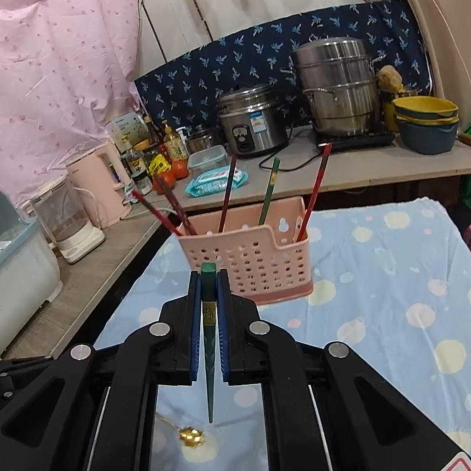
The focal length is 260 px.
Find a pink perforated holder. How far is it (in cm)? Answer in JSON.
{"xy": [268, 267], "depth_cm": 35.2}
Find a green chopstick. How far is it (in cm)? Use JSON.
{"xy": [270, 191], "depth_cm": 35.6}
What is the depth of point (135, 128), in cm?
122.0
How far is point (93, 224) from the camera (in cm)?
77.8
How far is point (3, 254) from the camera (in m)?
0.378
